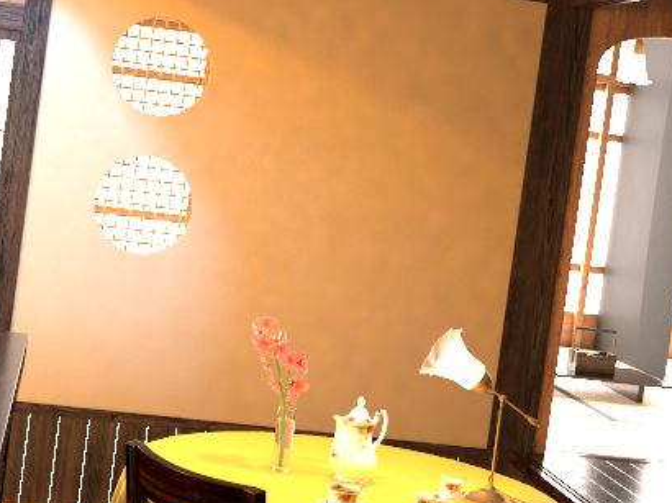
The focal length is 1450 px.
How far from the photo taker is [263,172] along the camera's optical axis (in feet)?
20.6

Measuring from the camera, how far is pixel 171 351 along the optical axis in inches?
247

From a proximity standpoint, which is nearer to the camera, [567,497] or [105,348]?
[567,497]

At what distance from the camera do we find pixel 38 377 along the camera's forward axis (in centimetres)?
618

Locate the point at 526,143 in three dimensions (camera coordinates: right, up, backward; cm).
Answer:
(85, 48, -646)

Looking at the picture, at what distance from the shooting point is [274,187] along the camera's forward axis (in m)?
6.28

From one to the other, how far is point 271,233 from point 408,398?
962 mm

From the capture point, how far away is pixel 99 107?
20.1ft

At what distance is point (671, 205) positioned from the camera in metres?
9.96

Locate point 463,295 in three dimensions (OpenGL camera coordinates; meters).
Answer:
(0.56, -0.19, -6.47)

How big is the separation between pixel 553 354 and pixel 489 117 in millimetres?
1106

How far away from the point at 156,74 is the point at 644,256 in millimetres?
3692

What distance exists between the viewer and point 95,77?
611 cm

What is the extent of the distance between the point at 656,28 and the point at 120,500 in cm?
356

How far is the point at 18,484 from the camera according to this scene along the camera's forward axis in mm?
6200

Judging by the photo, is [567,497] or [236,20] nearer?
[567,497]

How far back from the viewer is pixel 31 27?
603cm

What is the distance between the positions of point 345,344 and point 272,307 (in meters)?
0.36

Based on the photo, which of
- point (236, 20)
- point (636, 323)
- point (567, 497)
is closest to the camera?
point (567, 497)

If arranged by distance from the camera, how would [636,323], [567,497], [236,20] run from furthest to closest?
[636,323] → [236,20] → [567,497]

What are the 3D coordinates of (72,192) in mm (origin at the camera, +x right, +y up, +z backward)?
(-1117, 251, -6132)

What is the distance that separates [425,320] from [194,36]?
1105cm

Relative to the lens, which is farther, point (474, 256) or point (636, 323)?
point (636, 323)
